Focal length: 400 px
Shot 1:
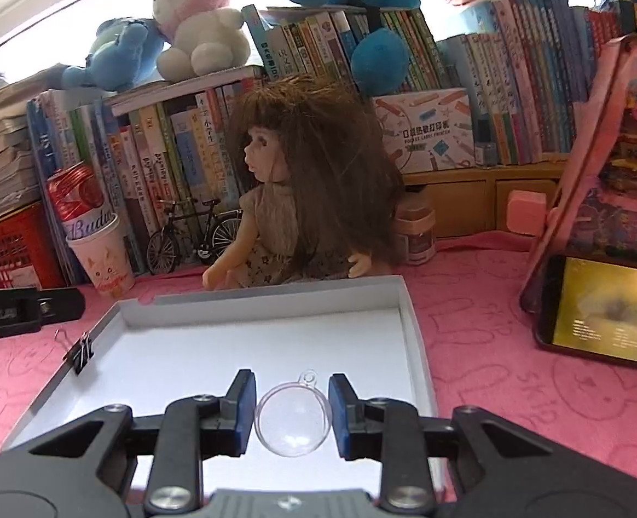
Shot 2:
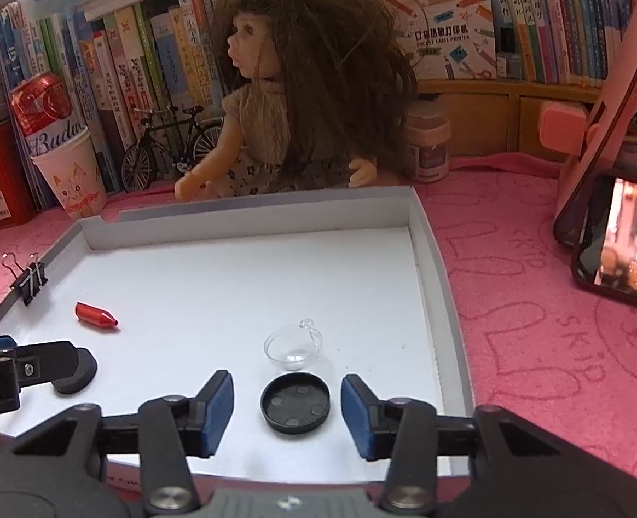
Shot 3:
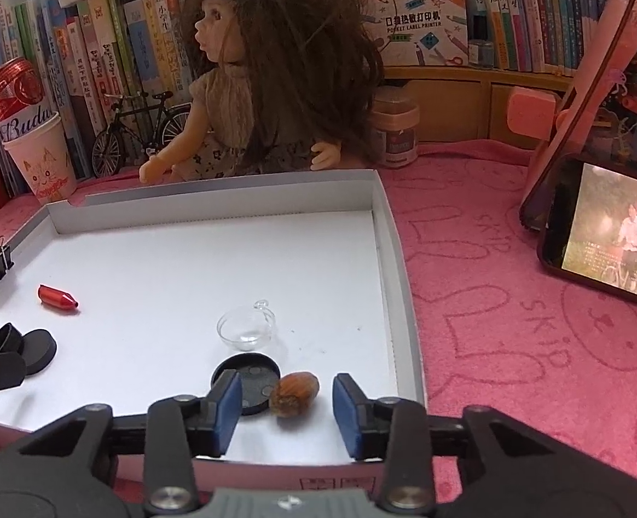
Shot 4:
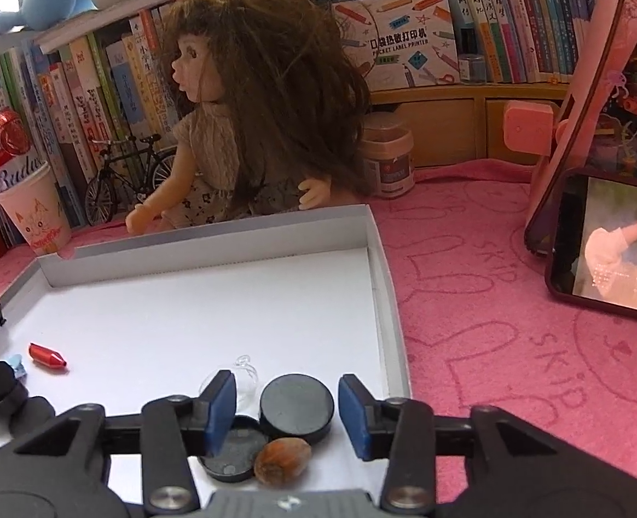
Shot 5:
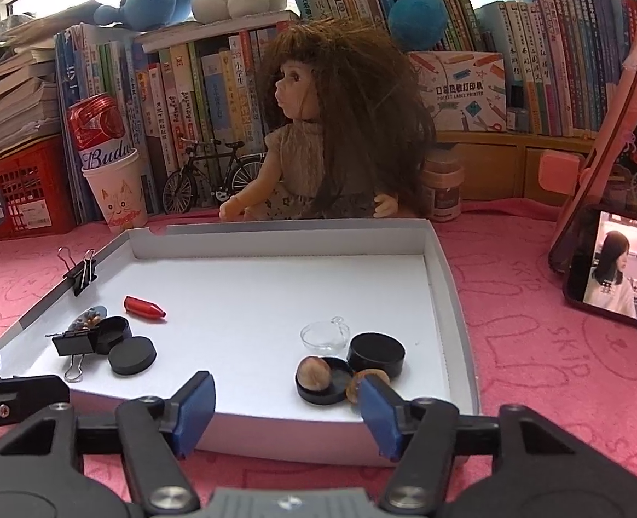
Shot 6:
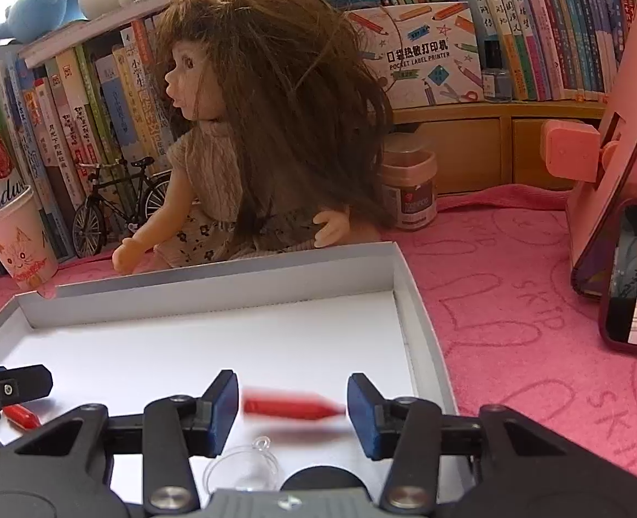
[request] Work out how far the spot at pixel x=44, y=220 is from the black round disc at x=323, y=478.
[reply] ~429 mm
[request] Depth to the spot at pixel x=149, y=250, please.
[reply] ~301 mm
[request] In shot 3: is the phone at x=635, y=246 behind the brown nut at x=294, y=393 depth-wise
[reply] yes
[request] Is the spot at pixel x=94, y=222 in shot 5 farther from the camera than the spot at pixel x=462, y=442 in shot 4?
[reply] yes
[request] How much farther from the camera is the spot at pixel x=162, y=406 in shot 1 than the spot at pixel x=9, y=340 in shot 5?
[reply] 67 mm
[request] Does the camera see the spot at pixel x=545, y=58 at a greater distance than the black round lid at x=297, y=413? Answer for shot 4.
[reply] yes
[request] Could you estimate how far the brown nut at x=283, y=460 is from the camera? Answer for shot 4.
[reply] ~148 mm
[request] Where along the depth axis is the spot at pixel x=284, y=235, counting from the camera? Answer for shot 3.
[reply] ~294 mm
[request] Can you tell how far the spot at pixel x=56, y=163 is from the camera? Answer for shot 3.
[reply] ~395 mm
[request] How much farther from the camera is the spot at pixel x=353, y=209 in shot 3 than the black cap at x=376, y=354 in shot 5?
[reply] 87 mm
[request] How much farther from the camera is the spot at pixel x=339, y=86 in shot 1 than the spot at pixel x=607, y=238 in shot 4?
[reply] 173 mm
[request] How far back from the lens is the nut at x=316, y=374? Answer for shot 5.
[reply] ~216 mm
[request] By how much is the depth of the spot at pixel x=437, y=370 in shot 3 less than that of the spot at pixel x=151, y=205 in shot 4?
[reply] 144 mm
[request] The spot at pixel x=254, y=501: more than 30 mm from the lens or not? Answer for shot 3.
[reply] yes
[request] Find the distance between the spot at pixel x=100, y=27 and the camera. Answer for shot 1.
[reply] ~524 mm
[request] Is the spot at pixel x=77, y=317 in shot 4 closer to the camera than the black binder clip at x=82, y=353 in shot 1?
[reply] yes
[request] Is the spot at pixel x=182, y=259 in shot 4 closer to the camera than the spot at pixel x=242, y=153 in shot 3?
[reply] yes
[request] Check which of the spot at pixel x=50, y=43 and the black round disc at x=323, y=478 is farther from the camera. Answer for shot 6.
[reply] the spot at pixel x=50, y=43
